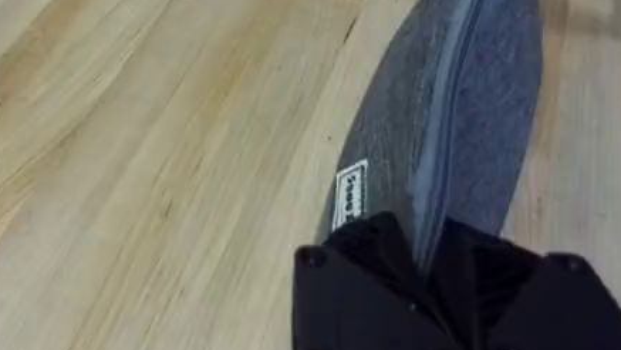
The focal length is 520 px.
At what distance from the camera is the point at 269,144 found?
30.8cm

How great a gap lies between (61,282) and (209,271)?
0.077 m

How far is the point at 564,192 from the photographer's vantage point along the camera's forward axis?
0.932 ft

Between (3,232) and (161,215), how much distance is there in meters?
0.089

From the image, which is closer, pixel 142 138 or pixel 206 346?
pixel 206 346

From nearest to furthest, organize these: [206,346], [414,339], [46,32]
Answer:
[414,339] < [206,346] < [46,32]

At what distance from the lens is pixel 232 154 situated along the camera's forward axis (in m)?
0.304

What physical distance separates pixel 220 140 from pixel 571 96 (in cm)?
21.3

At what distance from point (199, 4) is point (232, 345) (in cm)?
25.2

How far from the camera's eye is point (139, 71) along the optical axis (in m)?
0.344

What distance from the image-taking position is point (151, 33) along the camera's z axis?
0.365 metres

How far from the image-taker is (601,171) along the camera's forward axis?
29.1 cm

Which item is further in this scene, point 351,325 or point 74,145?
point 74,145

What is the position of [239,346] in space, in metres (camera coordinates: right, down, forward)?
(-0.034, 0.081, 0.241)

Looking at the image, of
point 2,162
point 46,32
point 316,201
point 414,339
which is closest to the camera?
point 414,339

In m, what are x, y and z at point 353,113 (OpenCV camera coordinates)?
(0.026, -0.038, 0.319)

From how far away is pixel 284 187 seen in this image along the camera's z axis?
0.291 metres

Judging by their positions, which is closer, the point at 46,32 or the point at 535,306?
the point at 535,306

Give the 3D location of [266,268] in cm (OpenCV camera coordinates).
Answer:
(-2.3, 4.8, 26.3)

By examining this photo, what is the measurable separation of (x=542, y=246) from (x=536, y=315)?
0.539ft

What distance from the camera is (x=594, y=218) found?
0.275m

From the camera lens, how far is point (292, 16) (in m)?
0.370

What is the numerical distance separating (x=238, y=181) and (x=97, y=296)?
0.315 ft
